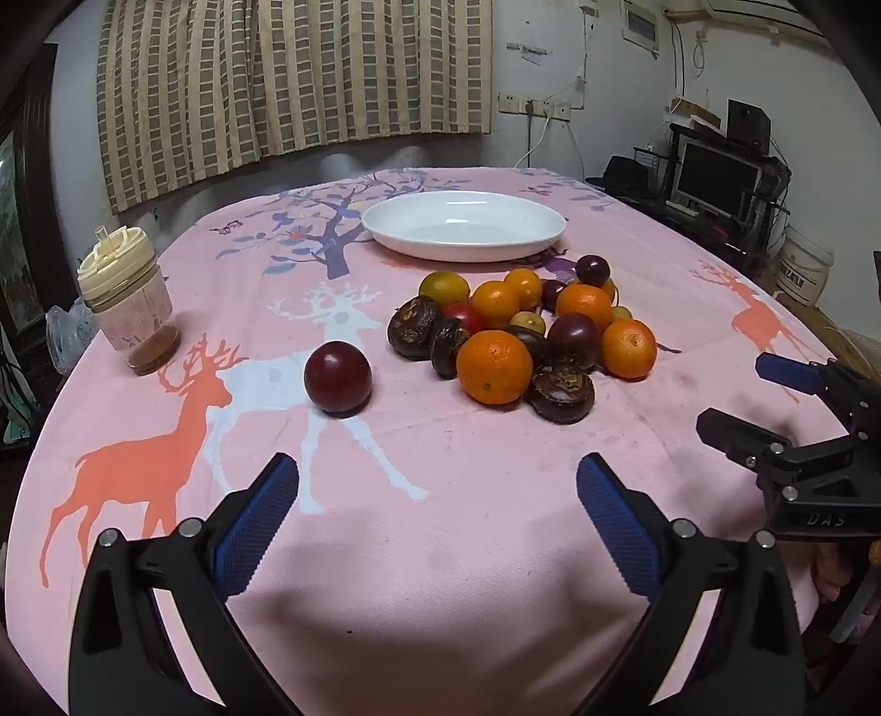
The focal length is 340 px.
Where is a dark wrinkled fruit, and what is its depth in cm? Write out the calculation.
Pixel: (411, 326)
Endpoints: (404, 357), (422, 296)
Size in pixels = √((422 - 404)² + (357 - 296)²) = 64 px
Physical size ≈ 4.5 cm
Depth = focal length × physical size / size in pixels = 340 × 4.5 / 64 = 23.9 cm
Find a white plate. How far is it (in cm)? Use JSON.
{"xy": [478, 227], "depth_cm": 43.3}
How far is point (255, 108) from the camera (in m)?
0.690
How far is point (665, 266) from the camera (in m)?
0.356
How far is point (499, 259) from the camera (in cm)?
32.4
